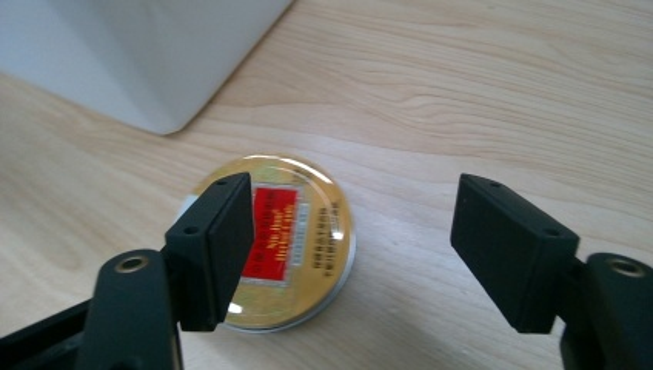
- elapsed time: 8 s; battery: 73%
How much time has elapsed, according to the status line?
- 8 s
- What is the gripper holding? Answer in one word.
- Nothing
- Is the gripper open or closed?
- It is open
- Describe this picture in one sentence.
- A round gold lid or tin with a red label sits on a light wood-grain surface between two black gripper fingers, with a pale grey or white object at the top left.
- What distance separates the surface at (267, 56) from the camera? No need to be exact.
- 8 inches.
